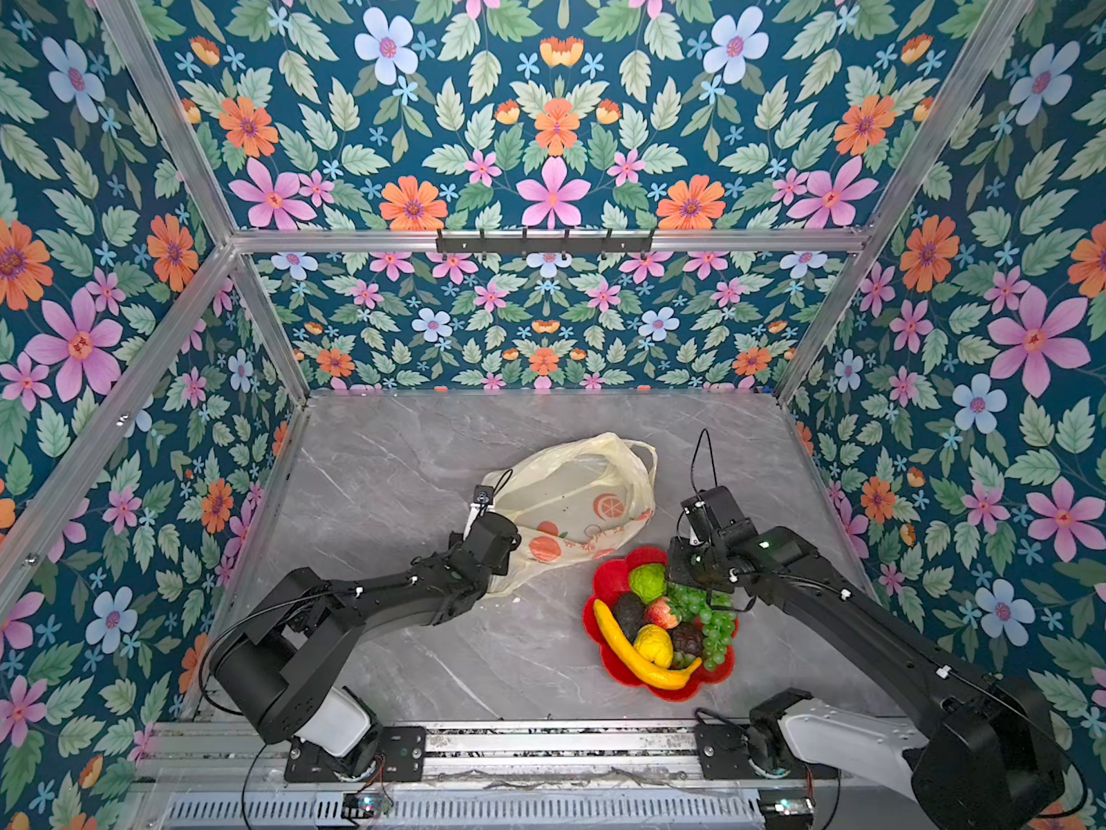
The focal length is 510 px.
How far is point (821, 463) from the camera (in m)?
1.137
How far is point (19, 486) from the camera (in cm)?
57.9
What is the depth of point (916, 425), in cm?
87.5
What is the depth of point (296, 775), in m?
0.739
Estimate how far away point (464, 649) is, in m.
0.860
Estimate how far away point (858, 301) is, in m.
1.011
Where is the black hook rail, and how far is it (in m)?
(642, 247), 0.943 m
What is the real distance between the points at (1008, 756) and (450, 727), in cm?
65.7
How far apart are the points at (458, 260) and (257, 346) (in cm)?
48.3
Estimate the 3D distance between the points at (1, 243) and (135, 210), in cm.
22.6
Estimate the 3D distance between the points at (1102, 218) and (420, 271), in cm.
98.1
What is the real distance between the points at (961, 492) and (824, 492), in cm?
32.5
